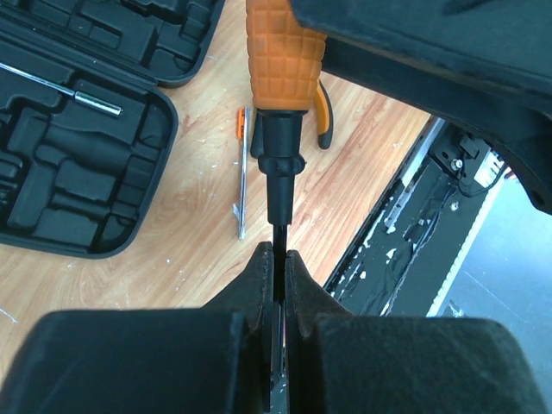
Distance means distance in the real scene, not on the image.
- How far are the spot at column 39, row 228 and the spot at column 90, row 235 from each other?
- 3.4cm
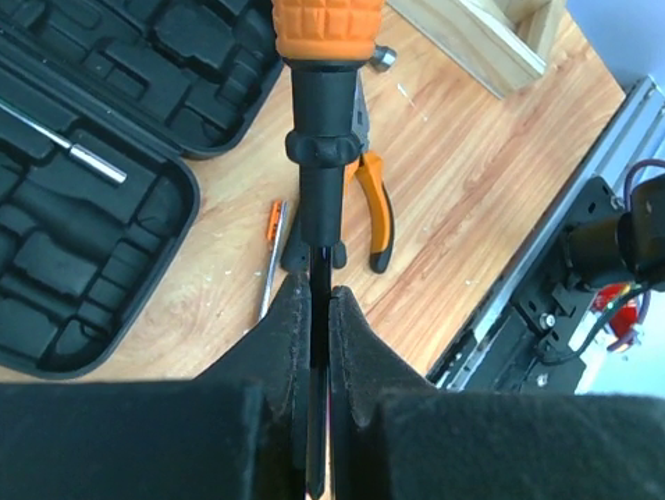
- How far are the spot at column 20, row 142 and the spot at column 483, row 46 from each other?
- 38.4cm
